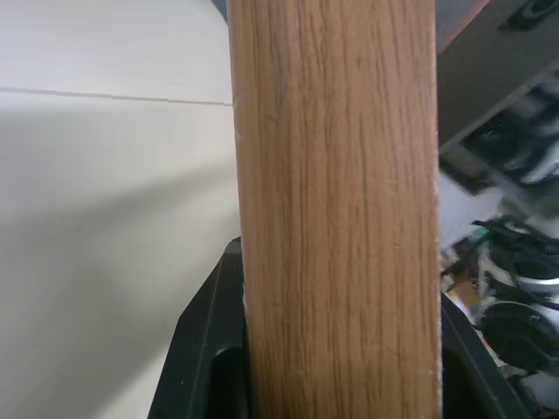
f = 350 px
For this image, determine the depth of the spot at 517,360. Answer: approx. 11 in
